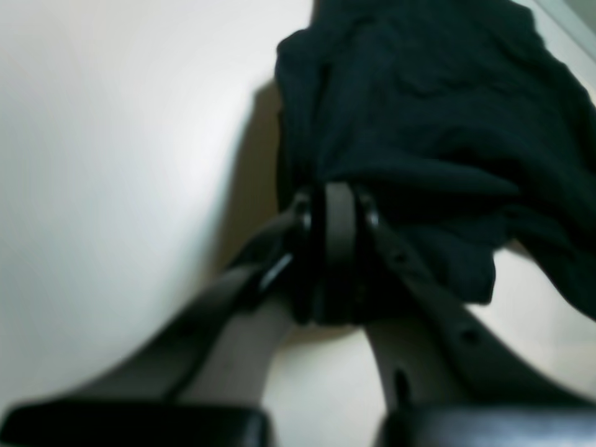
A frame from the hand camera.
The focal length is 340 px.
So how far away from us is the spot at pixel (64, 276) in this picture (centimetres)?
17.2 cm
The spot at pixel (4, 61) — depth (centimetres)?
18.9 cm
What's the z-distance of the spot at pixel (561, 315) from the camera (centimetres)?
27.6 cm
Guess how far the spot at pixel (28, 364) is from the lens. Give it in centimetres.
15.9 cm
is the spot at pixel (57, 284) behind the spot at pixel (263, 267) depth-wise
Yes
